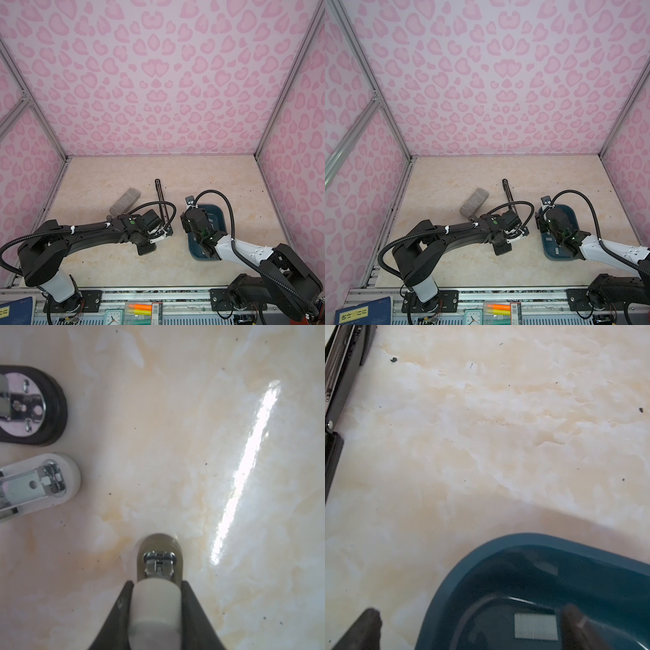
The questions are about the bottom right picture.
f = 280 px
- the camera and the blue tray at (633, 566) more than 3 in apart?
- yes
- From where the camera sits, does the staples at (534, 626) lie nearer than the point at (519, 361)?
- yes
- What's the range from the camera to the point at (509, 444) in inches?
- 9 in, roughly.
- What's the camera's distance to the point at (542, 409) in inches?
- Maybe 10 in.
